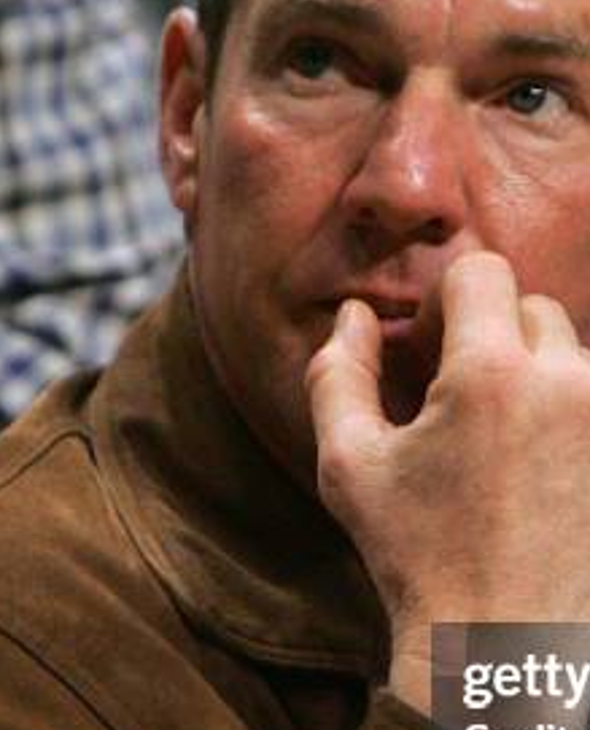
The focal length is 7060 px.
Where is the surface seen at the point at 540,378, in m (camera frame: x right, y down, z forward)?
(0.13, 0.01, 3.64)

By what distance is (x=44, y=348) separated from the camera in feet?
17.6

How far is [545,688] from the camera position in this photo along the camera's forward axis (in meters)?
3.48

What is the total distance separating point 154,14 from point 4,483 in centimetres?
226

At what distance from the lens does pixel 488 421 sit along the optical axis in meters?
3.61

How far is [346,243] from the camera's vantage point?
3.85 meters

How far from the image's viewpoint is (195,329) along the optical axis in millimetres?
4006

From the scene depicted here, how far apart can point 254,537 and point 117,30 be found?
1778 mm

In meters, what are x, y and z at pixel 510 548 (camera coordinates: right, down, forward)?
(0.11, 0.09, 3.58)

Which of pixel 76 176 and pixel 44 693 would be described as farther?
pixel 76 176

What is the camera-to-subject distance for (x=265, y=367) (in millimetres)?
3898

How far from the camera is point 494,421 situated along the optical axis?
11.9 ft

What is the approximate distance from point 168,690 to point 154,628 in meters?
0.07

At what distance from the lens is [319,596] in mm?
3863

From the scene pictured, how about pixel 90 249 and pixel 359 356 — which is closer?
pixel 359 356

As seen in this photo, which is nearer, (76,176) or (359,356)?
(359,356)

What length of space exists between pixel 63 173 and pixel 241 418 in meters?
1.54

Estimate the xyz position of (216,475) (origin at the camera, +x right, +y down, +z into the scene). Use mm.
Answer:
(-43, 61, 3915)

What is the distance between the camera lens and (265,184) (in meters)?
3.89

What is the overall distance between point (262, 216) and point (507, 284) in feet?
0.65

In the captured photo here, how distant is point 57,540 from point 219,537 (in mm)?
117
